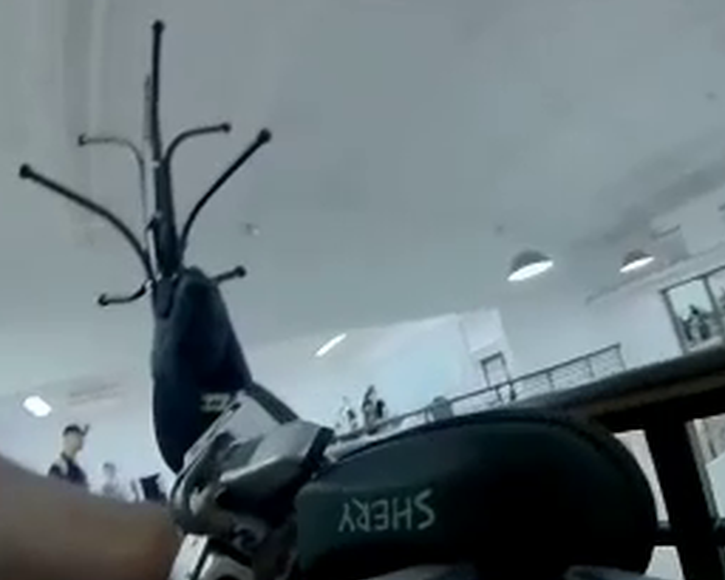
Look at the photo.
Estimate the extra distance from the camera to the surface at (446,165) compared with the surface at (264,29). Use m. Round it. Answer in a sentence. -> My estimate is 1.9 m.
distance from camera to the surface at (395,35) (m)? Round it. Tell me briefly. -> Around 3.0 m.
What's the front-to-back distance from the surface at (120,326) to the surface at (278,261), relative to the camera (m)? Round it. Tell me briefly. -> Around 0.8 m, I think.
